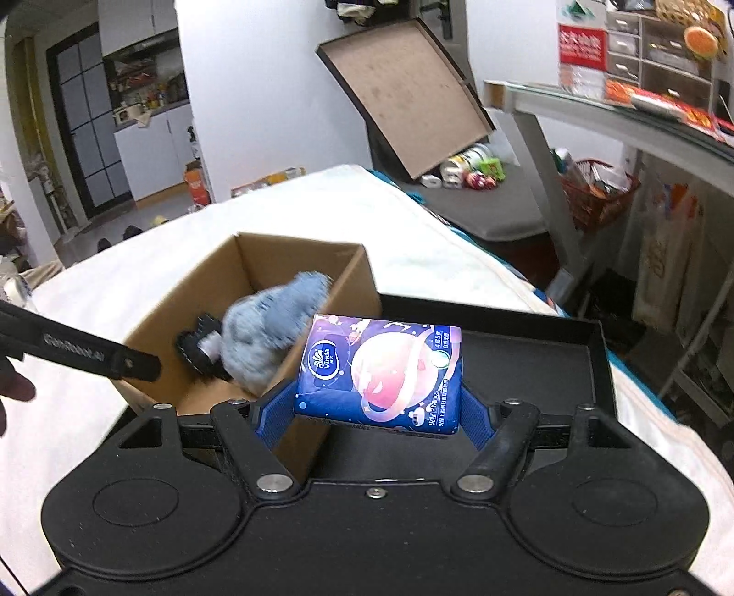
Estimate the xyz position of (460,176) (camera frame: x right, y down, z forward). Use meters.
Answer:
(0.192, -0.281, 0.726)

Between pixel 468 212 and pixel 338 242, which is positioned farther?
pixel 468 212

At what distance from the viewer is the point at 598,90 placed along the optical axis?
25.7cm

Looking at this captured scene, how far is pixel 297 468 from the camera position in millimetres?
203

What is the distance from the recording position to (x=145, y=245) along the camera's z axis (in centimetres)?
61.7

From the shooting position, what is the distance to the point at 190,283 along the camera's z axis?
284mm

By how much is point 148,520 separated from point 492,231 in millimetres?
573

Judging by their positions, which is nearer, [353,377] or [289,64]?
[353,377]

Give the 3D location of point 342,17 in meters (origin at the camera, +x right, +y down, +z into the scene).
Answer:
(-0.139, -1.204, 1.083)

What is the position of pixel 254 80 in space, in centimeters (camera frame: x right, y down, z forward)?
(-56.3, -101.8, 127.7)

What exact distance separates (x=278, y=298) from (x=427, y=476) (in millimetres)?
173

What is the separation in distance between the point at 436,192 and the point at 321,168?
3.639 ft

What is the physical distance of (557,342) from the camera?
0.303 meters

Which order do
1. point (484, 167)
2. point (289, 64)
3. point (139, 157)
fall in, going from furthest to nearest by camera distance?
point (139, 157) → point (289, 64) → point (484, 167)

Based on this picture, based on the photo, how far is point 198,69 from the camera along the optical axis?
1134 mm

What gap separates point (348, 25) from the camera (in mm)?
1253

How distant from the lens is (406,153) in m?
0.739

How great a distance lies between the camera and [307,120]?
1.490 metres

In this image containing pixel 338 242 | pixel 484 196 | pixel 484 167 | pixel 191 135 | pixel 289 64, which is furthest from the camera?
pixel 191 135

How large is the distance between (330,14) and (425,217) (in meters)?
1.436

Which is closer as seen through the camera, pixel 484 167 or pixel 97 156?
pixel 484 167

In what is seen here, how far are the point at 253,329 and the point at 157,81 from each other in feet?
10.465

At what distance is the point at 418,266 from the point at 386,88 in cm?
56.2
